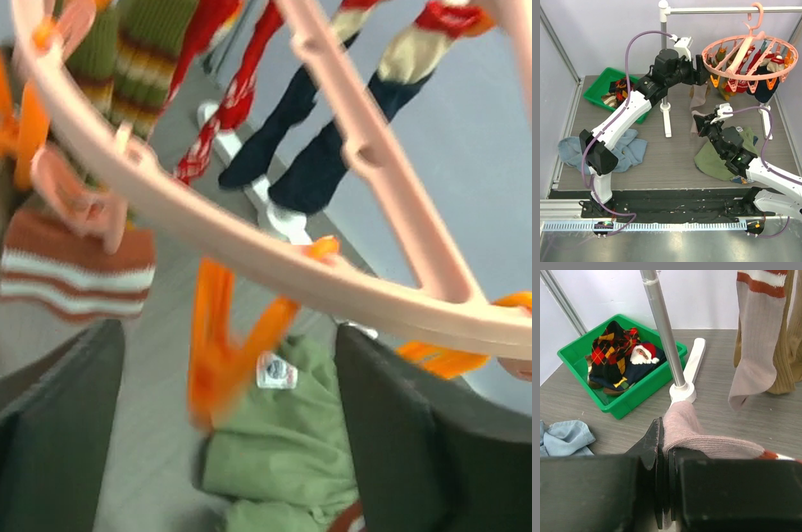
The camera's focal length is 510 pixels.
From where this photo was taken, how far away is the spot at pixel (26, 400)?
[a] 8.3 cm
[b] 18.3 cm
a
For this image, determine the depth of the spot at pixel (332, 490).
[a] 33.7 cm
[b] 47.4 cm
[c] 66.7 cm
b
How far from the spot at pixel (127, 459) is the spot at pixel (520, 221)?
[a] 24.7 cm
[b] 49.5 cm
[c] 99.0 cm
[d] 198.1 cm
b
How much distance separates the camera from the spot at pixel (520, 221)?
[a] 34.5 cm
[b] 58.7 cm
b
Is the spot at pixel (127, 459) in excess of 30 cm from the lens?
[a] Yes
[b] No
a
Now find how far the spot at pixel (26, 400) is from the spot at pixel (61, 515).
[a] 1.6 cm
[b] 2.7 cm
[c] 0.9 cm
b
